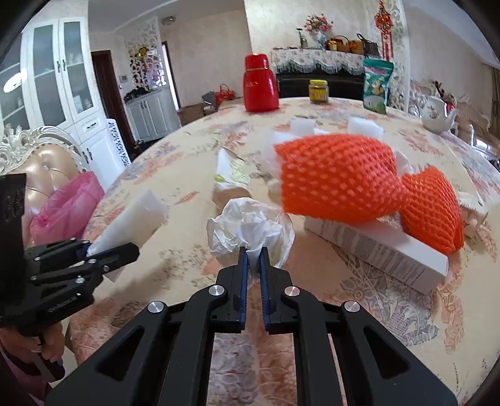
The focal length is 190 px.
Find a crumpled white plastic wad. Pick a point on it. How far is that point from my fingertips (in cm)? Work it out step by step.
Where the fingertips would meet: pixel (253, 259), depth ≈ 12.9 cm
Crumpled white plastic wad: pixel (250, 225), depth ≈ 12.9 cm
Ahead = object depth - fingertip depth = 12.9 - 12.9 = 0.0 cm
Right of the fingertips ≈ -0.2 cm
Down from the fingertips ≈ -2.4 cm
Total distance = √(ahead² + right² + down²) = √(0.0² + (-0.2)² + (-2.4)²) = 2.4 cm
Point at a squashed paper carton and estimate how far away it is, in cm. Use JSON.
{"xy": [231, 178], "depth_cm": 23.3}
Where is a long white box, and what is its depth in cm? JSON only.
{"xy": [378, 246], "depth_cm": 14.1}
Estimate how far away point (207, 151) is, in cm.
41.9
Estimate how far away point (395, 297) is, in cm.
12.5
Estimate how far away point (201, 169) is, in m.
0.351
